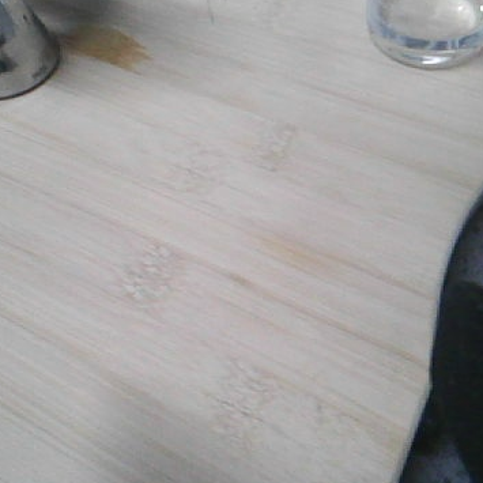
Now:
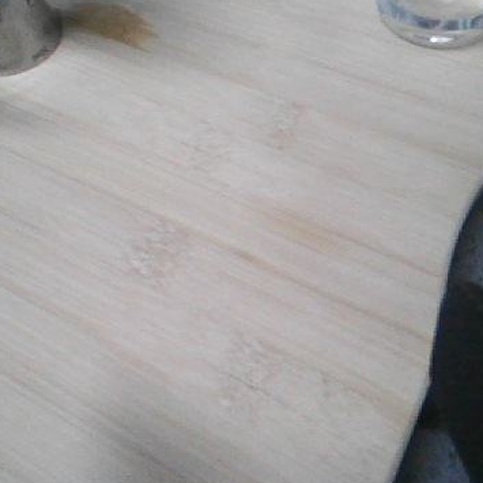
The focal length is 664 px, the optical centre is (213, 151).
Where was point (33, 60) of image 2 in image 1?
[28, 84]
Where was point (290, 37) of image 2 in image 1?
[282, 59]
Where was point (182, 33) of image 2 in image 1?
[176, 55]
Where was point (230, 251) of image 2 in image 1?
[224, 274]
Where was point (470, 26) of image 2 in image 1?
[458, 46]
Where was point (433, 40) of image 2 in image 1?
[423, 60]
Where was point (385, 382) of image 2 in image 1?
[379, 407]
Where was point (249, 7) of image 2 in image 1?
[241, 29]
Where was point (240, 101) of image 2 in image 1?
[232, 123]
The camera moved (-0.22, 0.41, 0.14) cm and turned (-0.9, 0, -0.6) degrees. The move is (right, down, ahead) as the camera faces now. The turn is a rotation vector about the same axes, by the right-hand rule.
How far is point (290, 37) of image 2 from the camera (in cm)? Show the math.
Same point in image 1: (282, 59)
Lens distortion: small
Without the rotation = (282, 59) rotated by (0.9, 0, 0.6) degrees = (283, 49)
Parallax in y = 49 - 37 = 12 px
Pixels from centre = 49 - 151 = -102 px
Depth = (focal length · move down - pixels from centre · move ahead) / parallax = (664 · 0.41 - (-102) · 0.14) / 12 = (272.24 - (-14.28)) / 12 = 286.52 / 12 = 23.9 cm
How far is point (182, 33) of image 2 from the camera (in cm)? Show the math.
Same point in image 1: (176, 55)
Lens distortion: small
Without the rotation = (176, 55) rotated by (0.9, 0, 0.6) degrees = (177, 44)
Parallax in y = 44 - 33 = 11 px
Pixels from centre = 44 - 151 = -107 px
Depth = (focal length · move down - pixels from centre · move ahead) / parallax = (664 · 0.41 - (-107) · 0.14) / 11 = (272.24 - (-14.98)) / 11 = 287.22 / 11 = 26.1 cm
